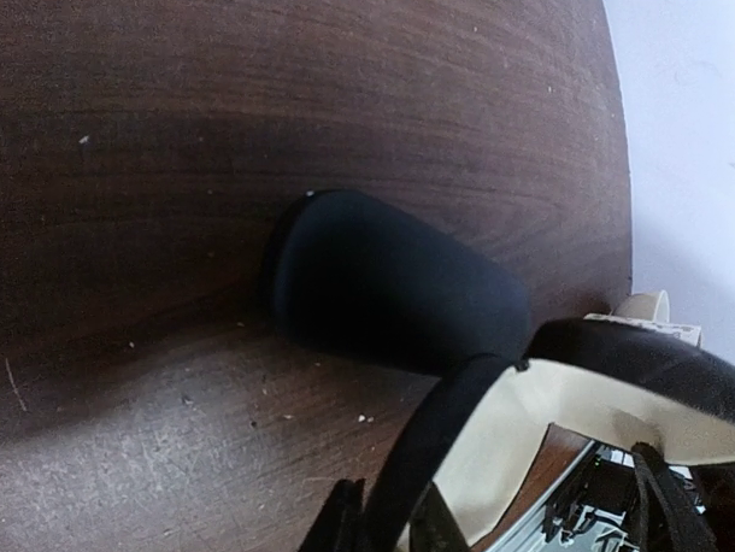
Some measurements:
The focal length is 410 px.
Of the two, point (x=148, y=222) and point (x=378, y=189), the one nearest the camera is point (x=148, y=222).
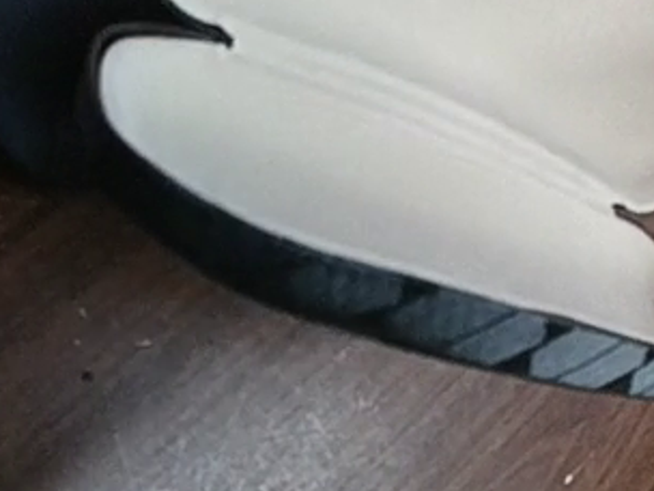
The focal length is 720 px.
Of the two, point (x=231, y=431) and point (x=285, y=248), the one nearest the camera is point (x=285, y=248).
